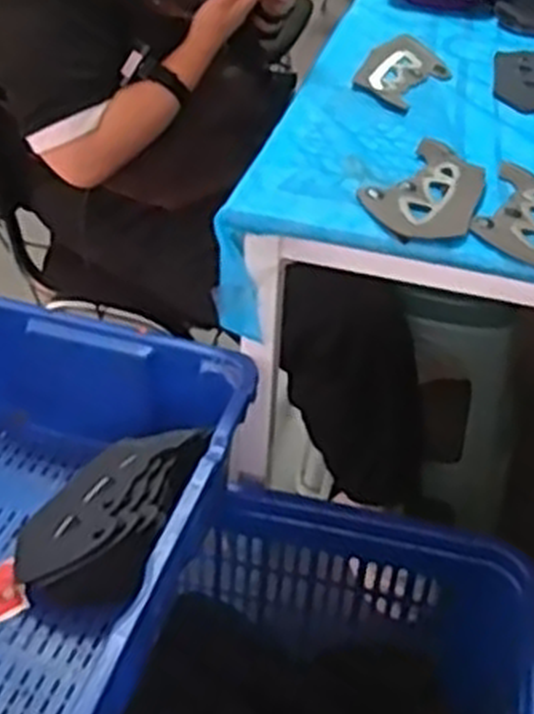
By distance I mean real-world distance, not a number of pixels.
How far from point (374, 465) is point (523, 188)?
20.76 inches

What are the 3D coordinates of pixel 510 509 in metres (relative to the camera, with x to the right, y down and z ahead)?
(0.424, 0.263, 1.611)

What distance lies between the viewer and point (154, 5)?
1248 millimetres

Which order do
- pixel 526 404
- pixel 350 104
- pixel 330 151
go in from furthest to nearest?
pixel 526 404
pixel 350 104
pixel 330 151

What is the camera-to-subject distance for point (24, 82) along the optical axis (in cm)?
122.7

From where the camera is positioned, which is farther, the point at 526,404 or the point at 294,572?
the point at 526,404

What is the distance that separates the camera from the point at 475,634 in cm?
115.8

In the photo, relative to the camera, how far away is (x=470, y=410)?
5.081 ft

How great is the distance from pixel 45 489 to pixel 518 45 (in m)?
0.979

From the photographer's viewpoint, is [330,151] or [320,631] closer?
[330,151]

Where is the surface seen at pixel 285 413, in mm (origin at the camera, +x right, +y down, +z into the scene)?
(38, 109, 1844)

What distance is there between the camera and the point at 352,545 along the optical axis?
3.926ft

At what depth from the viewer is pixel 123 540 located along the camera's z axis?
1.004m

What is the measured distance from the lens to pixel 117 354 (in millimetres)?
1156

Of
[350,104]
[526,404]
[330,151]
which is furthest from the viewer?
[526,404]

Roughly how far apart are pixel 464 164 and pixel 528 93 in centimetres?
29.2

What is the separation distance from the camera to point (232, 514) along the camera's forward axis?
1.193 meters

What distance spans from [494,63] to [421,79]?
0.144 m

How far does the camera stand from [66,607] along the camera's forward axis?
1.024m

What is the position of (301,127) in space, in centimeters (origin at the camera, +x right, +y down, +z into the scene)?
(4.2, -28.9, 113.5)

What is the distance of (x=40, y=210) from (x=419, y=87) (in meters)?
0.581

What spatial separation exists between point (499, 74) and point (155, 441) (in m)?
0.726
